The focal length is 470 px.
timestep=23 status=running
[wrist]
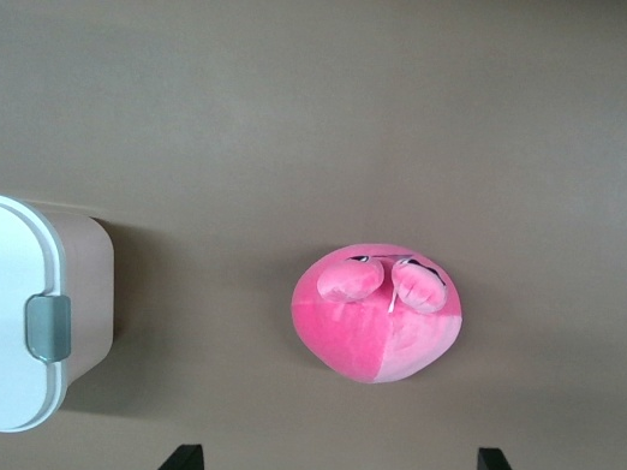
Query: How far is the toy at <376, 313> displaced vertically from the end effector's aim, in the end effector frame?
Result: up 0.6 cm
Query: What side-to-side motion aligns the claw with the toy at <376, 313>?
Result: right 1.3 cm
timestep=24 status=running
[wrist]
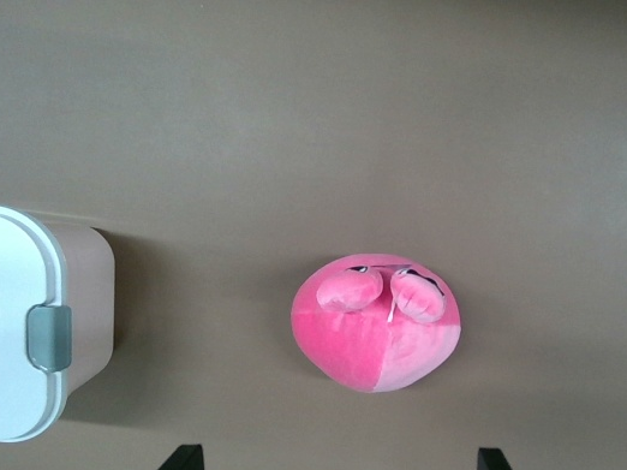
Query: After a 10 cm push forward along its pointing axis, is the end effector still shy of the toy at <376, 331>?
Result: yes
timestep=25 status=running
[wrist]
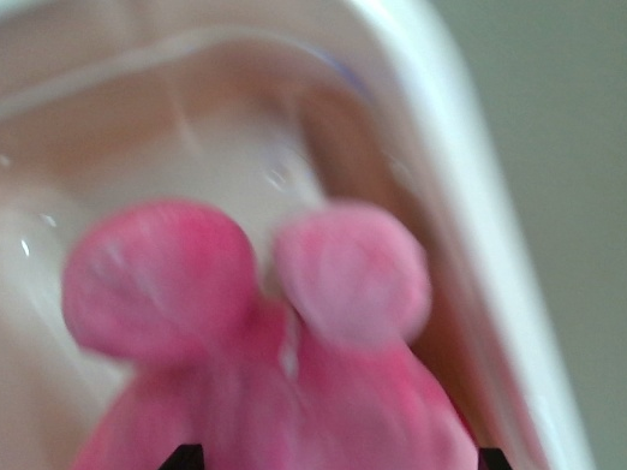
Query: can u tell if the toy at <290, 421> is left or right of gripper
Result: left
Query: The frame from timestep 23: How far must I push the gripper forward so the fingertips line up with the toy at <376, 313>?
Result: 27.7 cm
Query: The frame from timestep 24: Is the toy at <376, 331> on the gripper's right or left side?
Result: right
